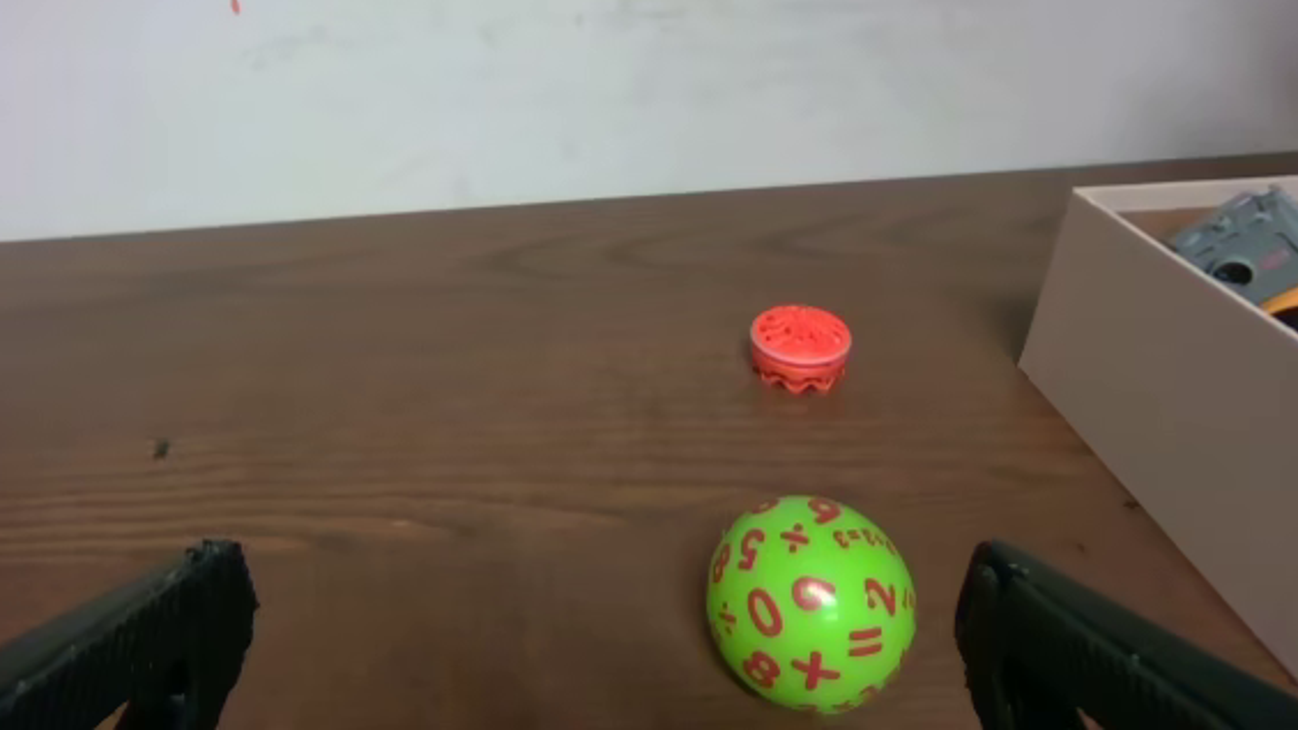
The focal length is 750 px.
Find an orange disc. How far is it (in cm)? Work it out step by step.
Position in the image: (799, 335)
Edges: (753, 348), (850, 348)
Size in pixels = 850 − 753 = 97 px
True size ≈ 4.9 cm
Distance from the camera = focal length × true size / size in pixels = 750 × 4.9 / 97 = 37.9 cm
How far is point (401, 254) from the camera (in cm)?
54.3
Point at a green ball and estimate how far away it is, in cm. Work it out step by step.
Position in the image: (808, 602)
Edges: (707, 588), (914, 618)
Size in pixels = √((914 − 707)² + (618 − 588)²) = 209 px
True size ≈ 6.2 cm
Distance from the camera = focal length × true size / size in pixels = 750 × 6.2 / 209 = 22.2 cm
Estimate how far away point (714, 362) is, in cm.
41.2
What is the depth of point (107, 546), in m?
0.322
